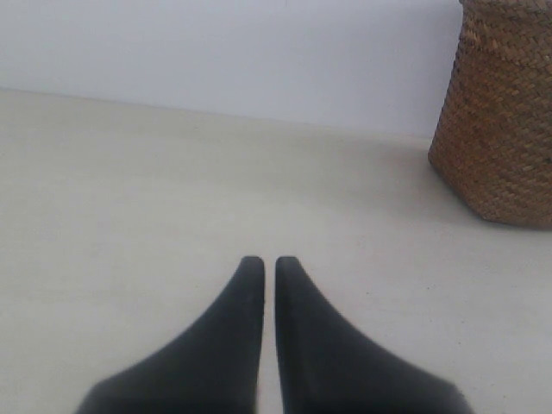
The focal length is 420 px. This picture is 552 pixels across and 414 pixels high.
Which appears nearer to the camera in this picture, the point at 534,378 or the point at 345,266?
the point at 534,378

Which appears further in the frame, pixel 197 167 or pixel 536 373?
pixel 197 167

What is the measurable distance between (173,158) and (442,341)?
0.338m

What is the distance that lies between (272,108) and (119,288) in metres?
0.360

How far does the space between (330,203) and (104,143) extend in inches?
10.84

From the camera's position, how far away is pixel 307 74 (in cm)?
57.6

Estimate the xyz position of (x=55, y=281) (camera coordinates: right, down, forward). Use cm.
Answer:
(-16.6, 7.1, 32.5)

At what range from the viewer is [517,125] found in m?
0.395

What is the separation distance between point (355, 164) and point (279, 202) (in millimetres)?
141

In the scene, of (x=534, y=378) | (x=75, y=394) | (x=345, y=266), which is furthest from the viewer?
(x=345, y=266)

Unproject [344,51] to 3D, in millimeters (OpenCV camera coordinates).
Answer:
(91, -178, 556)

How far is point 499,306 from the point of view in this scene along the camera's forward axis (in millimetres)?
362

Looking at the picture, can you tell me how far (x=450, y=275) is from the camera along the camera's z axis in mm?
388

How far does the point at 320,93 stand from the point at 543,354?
397 millimetres

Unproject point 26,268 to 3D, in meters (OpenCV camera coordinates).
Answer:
(-0.192, 0.063, 0.332)

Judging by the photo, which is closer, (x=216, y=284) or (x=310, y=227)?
(x=216, y=284)

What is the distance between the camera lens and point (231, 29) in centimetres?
54.3

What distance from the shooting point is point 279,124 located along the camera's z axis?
61.5cm

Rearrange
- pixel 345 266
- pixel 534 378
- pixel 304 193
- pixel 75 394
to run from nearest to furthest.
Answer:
pixel 75 394, pixel 534 378, pixel 345 266, pixel 304 193

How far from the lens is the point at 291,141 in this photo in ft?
1.877

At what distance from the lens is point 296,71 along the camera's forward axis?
0.574m

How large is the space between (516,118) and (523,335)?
190mm

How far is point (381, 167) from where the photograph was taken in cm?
54.4
